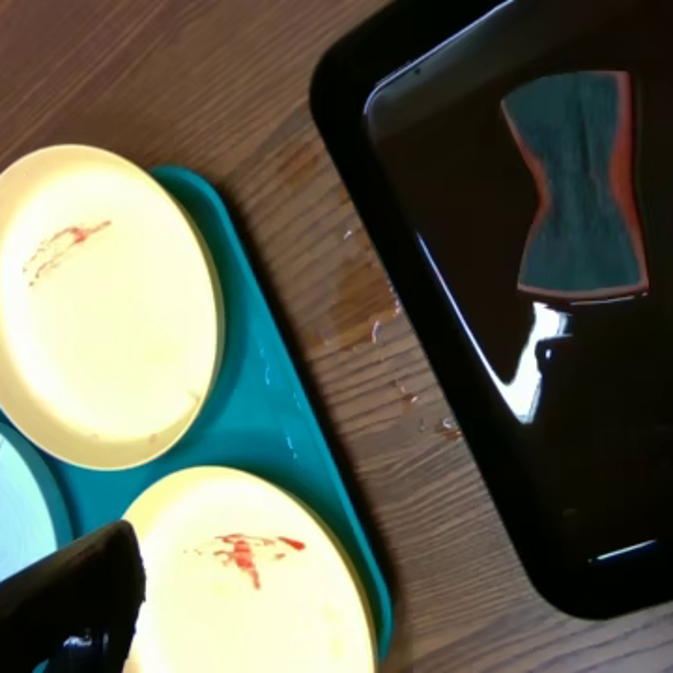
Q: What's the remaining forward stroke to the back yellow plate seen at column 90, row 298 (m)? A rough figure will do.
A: 0.27
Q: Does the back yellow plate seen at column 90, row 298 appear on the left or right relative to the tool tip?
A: left
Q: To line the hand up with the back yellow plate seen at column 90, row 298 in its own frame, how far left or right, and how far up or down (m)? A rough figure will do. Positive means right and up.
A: (-0.19, -0.06)
